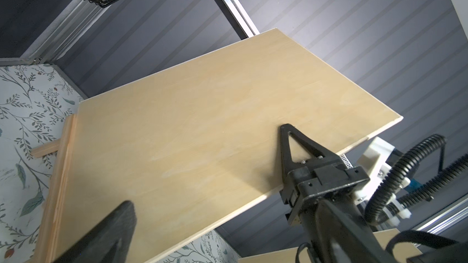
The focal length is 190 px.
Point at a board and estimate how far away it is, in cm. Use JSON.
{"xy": [176, 140], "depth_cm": 25.6}
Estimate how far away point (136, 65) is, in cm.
52.9
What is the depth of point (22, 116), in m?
0.343
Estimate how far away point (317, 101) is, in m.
0.282
